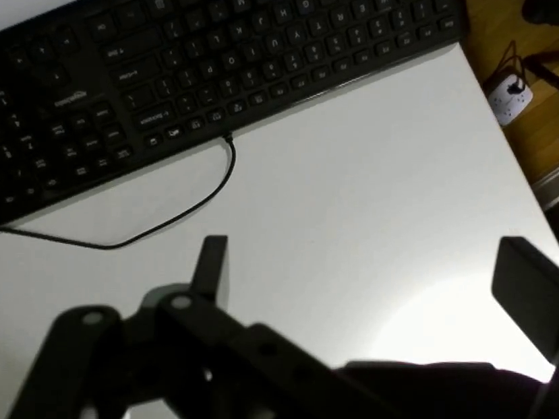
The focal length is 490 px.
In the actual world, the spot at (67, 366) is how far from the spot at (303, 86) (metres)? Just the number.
0.357
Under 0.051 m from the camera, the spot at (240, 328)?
Nope.
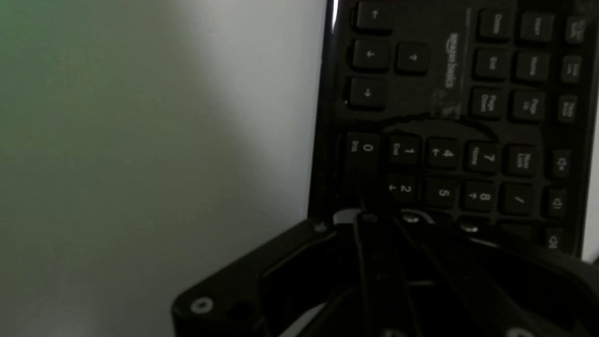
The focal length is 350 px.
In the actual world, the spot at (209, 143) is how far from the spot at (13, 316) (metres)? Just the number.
0.140
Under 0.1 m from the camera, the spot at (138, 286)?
Nope.
